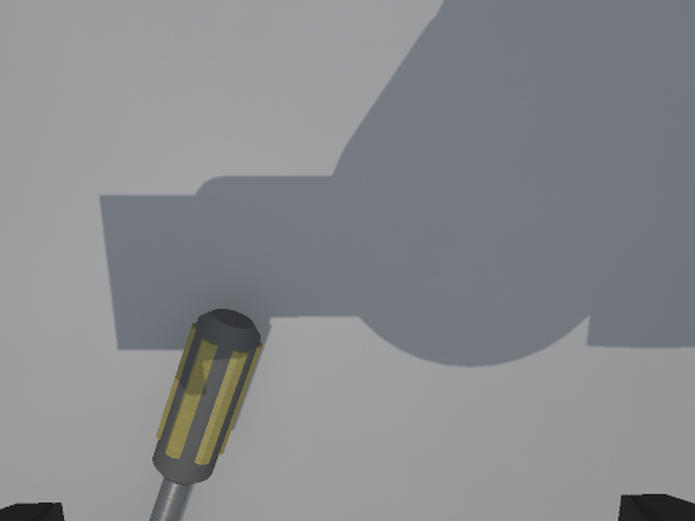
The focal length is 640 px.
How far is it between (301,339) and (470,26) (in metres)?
0.09

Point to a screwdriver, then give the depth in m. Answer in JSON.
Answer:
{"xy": [192, 434], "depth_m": 0.168}

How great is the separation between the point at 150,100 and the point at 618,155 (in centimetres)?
12.2

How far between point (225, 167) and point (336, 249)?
3.7 cm

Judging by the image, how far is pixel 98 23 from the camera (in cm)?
16.0

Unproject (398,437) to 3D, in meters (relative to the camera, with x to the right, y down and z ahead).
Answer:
(0.015, 0.053, 0.188)

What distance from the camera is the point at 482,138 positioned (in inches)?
6.59

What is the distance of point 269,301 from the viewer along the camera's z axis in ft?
0.58

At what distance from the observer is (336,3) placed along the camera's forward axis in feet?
0.52

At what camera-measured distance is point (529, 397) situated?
0.18 m

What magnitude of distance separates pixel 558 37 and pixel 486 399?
0.10 meters

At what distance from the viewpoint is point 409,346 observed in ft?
0.59

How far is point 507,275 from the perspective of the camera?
6.94 inches

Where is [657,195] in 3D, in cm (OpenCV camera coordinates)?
(8.2, -1.7, 17.1)

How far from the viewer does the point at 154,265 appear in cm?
17.5
